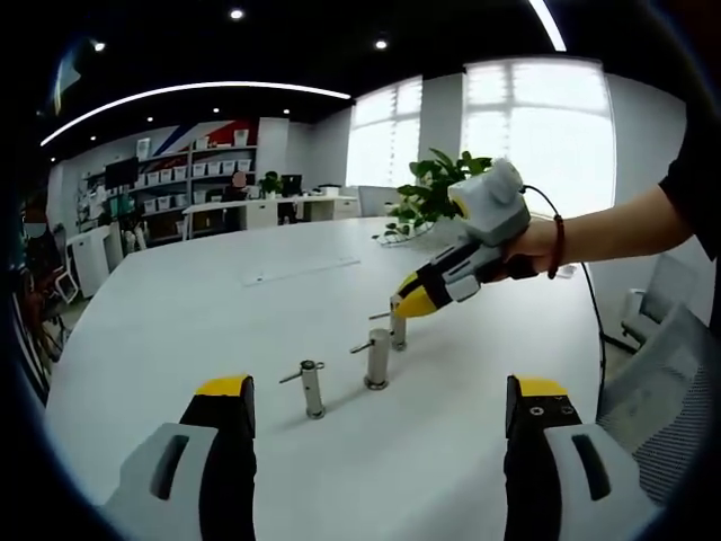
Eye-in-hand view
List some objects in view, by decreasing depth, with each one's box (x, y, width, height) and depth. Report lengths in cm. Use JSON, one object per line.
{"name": "white storage bin", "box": [238, 159, 14, 13], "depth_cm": 429.3}
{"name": "white storage bin", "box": [221, 160, 14, 15], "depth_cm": 405.7}
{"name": "green potted plant", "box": [260, 171, 22, 27], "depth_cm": 309.9}
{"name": "white desk", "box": [183, 196, 176, 44], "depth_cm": 260.1}
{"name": "green potted plant", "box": [384, 149, 107, 88], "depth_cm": 80.6}
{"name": "red bracelet", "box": [548, 214, 16, 66], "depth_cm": 19.7}

